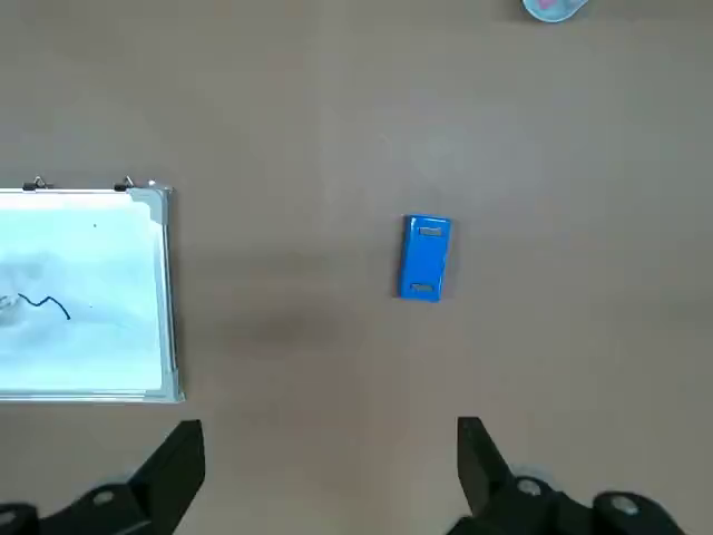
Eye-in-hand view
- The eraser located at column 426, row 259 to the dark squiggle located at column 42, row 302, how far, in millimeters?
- Around 522mm, point to point.
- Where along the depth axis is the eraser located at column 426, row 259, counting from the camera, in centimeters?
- That's 54.9cm.
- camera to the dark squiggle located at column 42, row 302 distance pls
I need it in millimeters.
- I'd say 585mm.
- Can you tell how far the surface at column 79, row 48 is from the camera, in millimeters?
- 541mm or so.
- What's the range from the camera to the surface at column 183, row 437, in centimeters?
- It's roughly 12.7cm from the lens.
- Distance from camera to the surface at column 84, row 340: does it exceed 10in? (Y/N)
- Y
